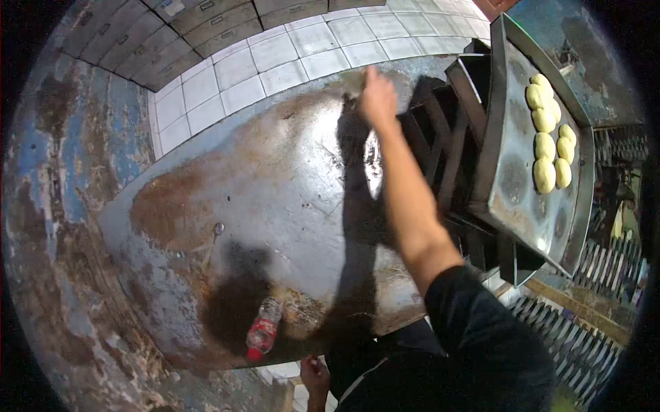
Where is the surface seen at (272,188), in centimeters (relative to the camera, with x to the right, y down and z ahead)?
(-14.6, -5.3, 53.3)

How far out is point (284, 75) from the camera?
1.174 meters

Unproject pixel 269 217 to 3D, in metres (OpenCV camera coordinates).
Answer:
(-0.154, 0.021, 0.539)

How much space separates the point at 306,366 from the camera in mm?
463

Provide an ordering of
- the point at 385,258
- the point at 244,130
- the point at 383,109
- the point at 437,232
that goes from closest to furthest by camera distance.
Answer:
1. the point at 437,232
2. the point at 383,109
3. the point at 244,130
4. the point at 385,258

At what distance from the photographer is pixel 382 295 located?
0.577 metres

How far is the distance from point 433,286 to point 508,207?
198 millimetres

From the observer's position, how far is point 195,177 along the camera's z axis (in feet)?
1.672

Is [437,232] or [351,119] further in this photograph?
[351,119]

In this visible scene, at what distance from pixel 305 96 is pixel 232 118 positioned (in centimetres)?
20.7

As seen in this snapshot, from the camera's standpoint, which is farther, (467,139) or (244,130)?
(244,130)

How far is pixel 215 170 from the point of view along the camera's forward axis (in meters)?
0.512

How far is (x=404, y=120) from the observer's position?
1.799 ft

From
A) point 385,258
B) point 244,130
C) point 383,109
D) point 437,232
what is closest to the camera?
point 437,232

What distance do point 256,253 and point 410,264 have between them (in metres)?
0.404

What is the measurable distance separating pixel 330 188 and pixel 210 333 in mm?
645

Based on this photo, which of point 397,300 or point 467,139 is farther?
point 397,300

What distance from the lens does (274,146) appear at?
1.716 ft

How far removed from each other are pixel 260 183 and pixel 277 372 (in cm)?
168.7

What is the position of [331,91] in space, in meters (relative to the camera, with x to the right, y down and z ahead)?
(0.007, -0.321, 0.520)

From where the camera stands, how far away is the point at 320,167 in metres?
0.534

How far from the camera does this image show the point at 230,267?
1.799ft

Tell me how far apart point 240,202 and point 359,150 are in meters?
0.341
